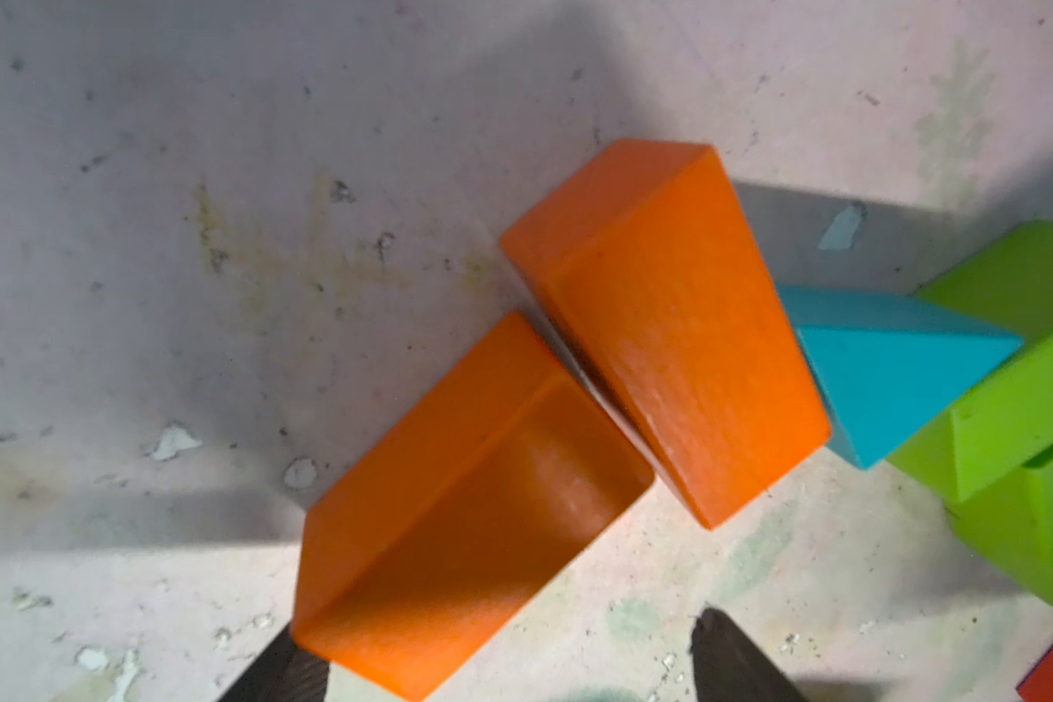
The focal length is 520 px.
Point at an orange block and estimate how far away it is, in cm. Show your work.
Location: (633, 252)
Endpoints: (599, 381), (764, 265)
Size in pixels = sqrt((764 - 599)**2 + (381 - 265)**2) = 202 px
Real size ~ 3.0 cm
Distance from the camera = focal length * real size / size in pixels = 520 * 3.0 / 202 = 7.7 cm
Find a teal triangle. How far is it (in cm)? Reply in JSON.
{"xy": [900, 355], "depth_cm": 9.4}
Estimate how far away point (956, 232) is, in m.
0.12
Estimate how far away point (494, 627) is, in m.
0.09
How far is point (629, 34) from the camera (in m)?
0.09
